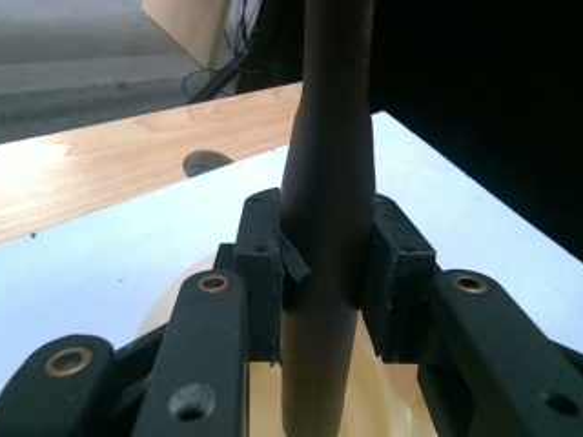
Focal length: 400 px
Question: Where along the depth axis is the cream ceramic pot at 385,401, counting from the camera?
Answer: About 15.3 cm.

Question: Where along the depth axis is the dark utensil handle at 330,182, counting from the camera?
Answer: About 8.2 cm.

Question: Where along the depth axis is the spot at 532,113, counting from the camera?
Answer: About 97.0 cm.

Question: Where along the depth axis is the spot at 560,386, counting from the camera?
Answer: About 5.2 cm.

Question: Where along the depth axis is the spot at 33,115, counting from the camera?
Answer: About 116.3 cm.

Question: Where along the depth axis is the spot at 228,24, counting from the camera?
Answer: About 154.9 cm.

